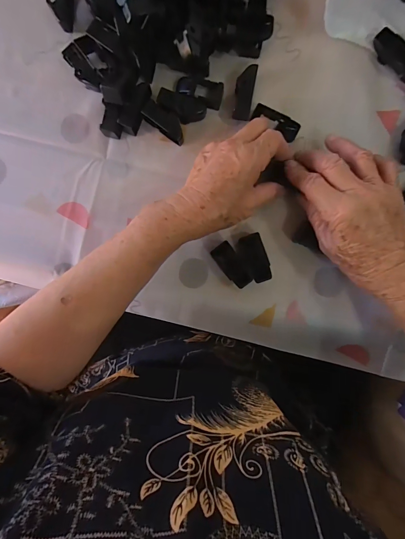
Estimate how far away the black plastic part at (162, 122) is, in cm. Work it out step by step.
Edge pixels: (142, 108), (183, 141)
Physical size ≈ 5.4 cm
Size in the image = sqrt((183 - 142)^2 + (141 - 108)^2) = 53 px
Focal length ≈ 310 px
Depth = focal length * physical size / size in the image = 310 * 5.4 / 53 = 31.6 cm
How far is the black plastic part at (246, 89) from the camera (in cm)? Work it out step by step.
Edge pixels: (250, 64), (241, 121)
Physical size ≈ 5.9 cm
Size in the image = sqrt((250 - 241)^2 + (121 - 64)^2) = 58 px
Depth = focal length * physical size / size in the image = 310 * 5.9 / 58 = 31.5 cm
